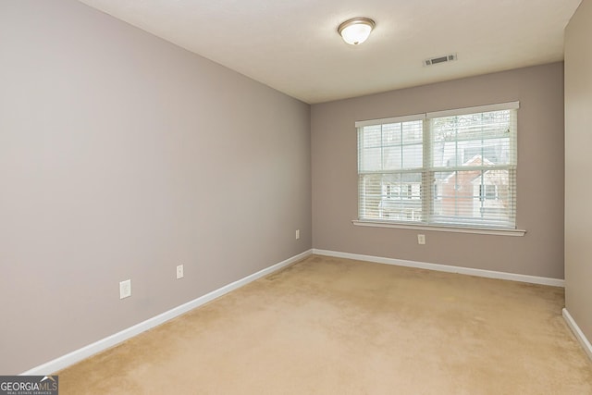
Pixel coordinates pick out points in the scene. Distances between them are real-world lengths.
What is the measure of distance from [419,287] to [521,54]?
258 centimetres

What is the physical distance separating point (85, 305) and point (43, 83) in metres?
1.46

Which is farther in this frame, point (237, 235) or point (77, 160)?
point (237, 235)

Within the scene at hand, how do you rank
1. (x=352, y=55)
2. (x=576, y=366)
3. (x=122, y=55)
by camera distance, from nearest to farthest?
(x=576, y=366), (x=122, y=55), (x=352, y=55)

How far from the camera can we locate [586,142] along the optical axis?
6.73ft

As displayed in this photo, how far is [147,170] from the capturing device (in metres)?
2.51

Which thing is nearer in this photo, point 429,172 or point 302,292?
point 302,292

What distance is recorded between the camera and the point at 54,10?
1.94 meters

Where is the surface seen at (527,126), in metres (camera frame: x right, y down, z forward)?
(2.58, -0.79, 3.44)

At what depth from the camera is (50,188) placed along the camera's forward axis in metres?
1.93

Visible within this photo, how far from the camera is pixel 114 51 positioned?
2.27 meters

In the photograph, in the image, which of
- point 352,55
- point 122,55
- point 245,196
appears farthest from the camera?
point 245,196

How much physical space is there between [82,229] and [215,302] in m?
1.40

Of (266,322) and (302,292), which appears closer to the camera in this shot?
(266,322)

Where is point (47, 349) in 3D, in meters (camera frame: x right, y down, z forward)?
(-1.55, 0.95, 1.92)

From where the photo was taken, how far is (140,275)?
2.47m

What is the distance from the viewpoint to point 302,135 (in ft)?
15.3

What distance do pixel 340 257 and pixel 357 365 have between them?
9.10 ft

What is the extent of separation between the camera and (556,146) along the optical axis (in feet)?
10.9

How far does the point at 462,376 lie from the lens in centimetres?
183

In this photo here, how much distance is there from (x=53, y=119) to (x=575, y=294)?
383cm

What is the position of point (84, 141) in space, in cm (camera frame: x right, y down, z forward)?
(-144, -39, 210)

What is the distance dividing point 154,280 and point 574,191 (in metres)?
3.34
